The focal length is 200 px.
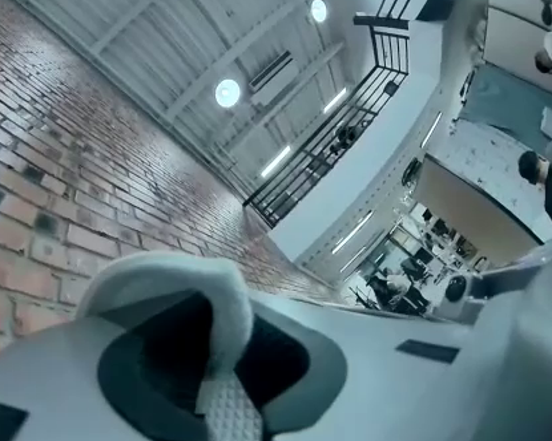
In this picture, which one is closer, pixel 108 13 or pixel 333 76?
pixel 108 13

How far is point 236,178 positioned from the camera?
570.8 cm

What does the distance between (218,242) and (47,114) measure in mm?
919

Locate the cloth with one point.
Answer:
(213,328)

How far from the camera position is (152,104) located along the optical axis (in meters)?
3.023

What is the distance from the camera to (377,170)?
3.099m

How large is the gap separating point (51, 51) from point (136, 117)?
106.1 cm

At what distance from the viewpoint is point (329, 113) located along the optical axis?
252.68 inches

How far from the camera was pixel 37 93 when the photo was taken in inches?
11.44

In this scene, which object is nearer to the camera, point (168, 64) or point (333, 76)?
point (168, 64)

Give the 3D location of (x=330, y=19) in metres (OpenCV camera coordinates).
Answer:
(1.955, -5.354, 4.055)

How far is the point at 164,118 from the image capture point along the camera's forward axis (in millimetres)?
3254

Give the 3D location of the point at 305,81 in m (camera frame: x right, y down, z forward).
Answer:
(1.053, -3.904, 5.080)

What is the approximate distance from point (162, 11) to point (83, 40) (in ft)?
5.096

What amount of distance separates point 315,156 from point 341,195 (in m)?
1.005

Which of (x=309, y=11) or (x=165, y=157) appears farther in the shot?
(x=309, y=11)

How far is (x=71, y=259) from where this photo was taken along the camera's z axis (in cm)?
22.2

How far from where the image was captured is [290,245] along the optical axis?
3.228 metres
